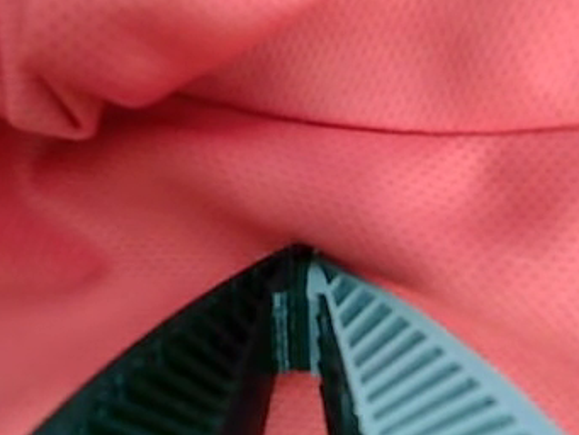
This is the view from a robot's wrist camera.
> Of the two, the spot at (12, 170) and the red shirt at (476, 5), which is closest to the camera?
red shirt at (476, 5)
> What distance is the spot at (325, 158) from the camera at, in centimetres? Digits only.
11.8
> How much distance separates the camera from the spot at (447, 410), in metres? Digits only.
0.090
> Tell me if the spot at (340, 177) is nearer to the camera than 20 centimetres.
Yes
